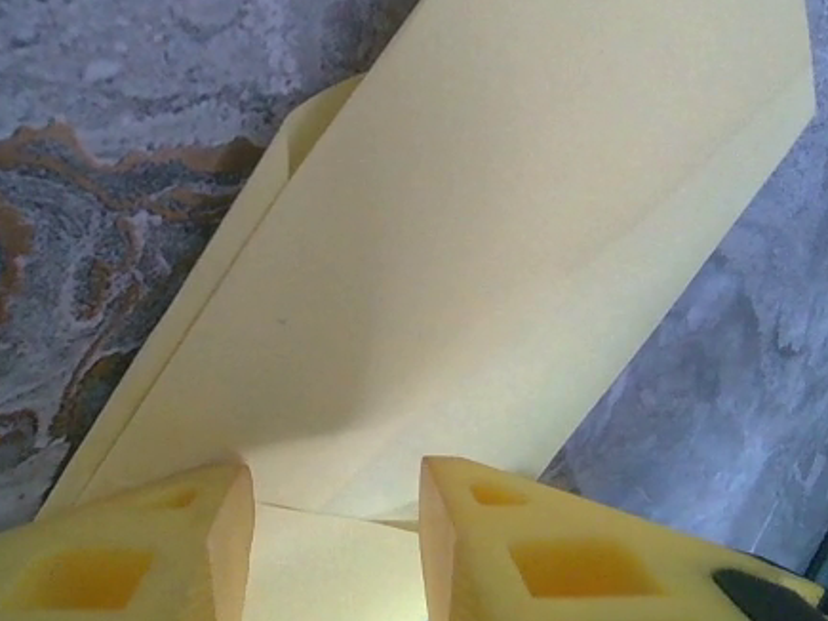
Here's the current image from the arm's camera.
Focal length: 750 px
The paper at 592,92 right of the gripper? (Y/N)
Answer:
Y
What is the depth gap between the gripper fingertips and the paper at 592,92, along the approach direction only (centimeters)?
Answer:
I'd say 3.6 cm.
